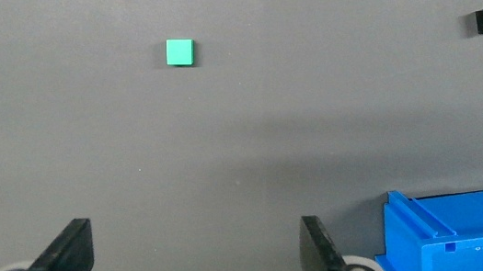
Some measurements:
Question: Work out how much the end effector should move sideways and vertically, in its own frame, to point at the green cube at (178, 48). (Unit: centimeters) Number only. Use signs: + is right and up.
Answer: (-5.0, 11.6)

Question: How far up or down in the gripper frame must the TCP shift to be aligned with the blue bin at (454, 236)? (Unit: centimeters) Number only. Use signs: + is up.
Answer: -13.0

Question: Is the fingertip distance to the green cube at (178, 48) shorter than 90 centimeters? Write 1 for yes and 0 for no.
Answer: 1

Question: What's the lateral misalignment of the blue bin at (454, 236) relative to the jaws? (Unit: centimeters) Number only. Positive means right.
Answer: 31.2

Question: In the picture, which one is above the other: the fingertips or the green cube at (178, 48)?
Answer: the green cube at (178, 48)

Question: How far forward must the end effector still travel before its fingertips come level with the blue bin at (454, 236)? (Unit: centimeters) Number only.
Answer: 28.1

